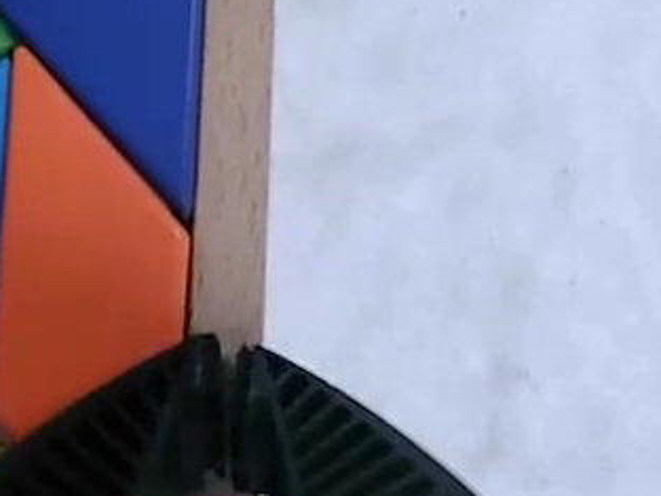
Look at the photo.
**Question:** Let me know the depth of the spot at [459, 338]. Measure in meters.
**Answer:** 0.144 meters

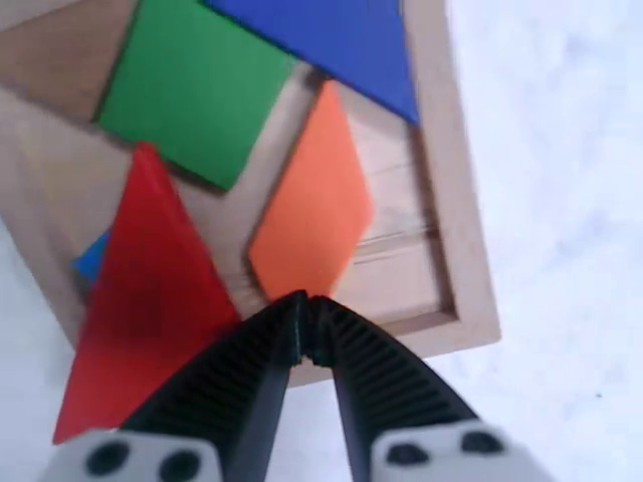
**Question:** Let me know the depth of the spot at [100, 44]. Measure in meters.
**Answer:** 0.109 meters

